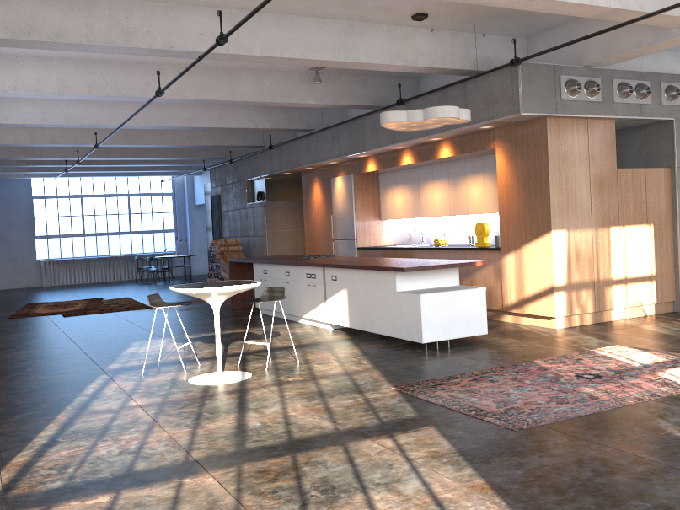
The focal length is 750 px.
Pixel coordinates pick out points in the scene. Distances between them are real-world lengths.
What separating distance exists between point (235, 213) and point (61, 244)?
9.19m

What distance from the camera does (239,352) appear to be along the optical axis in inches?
359

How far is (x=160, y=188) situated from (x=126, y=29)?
19.5 meters

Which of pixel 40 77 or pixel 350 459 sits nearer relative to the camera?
pixel 350 459

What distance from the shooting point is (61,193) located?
2572 centimetres

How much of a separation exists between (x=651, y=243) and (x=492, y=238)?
8.25ft

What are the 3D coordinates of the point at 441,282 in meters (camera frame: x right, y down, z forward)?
(1.24, 0.34, 9.03)

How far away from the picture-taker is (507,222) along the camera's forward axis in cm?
1009

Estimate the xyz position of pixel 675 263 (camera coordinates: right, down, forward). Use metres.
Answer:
(4.74, 0.12, 10.25)

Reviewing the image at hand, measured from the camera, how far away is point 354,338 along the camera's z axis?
970 cm

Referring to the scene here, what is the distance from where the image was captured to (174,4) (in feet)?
27.0

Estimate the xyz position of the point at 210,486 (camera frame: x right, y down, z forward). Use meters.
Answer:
(-0.74, 1.33, 4.37)

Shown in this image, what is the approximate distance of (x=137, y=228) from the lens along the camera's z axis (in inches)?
1055

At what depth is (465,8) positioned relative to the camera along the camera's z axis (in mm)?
8779

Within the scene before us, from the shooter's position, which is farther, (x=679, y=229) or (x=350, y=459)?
(x=679, y=229)

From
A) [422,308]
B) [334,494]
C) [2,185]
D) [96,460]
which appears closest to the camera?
[334,494]

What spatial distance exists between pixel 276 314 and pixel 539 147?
17.7 feet

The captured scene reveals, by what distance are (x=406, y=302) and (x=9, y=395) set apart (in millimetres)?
4167

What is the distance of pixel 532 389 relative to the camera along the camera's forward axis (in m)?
6.16

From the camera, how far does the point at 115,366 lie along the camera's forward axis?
873cm

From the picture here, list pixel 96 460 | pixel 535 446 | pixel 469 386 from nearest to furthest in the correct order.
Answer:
pixel 535 446, pixel 96 460, pixel 469 386

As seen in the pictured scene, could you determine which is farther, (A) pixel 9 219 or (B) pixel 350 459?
(A) pixel 9 219

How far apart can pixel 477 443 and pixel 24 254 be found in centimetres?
2326
